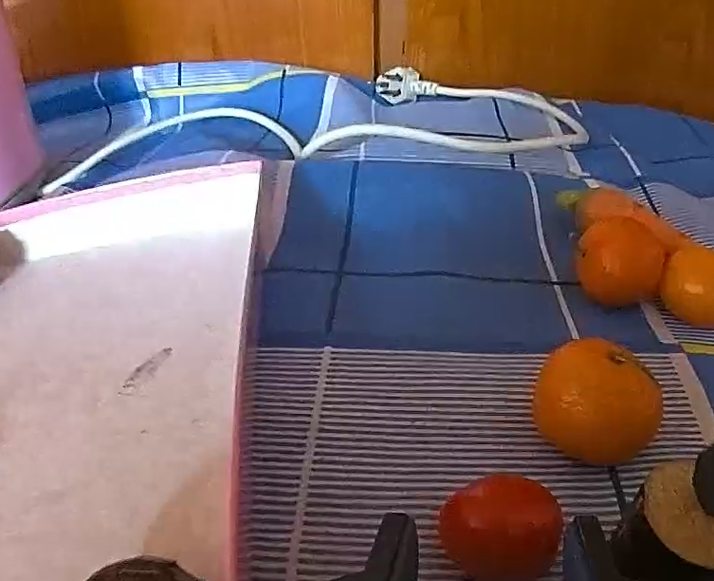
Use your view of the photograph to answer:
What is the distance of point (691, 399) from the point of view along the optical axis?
18.0cm

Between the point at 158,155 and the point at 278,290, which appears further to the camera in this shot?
the point at 158,155

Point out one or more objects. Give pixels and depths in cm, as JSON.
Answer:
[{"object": "red tomato", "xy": [500, 529], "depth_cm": 12.3}, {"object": "pale pink-edged board", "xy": [19, 401], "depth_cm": 19.5}]

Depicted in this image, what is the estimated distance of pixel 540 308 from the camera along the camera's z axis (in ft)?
0.753

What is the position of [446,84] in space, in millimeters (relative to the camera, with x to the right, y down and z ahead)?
(69, -177, 474)

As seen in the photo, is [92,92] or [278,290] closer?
[278,290]

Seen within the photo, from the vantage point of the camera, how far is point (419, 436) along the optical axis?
17.6 centimetres

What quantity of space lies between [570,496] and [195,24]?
0.464 m

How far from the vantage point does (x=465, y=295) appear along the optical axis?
9.36 inches

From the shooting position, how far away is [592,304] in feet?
0.761

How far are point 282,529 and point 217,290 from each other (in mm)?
116

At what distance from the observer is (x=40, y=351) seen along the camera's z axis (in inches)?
8.59

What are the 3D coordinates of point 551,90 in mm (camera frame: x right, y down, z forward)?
(160, -179, 468)

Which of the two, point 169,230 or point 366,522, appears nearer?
point 366,522

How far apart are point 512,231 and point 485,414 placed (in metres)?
0.123

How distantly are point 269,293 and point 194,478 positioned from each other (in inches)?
3.89

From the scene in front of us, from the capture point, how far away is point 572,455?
15.6 cm

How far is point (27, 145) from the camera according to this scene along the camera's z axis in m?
0.349
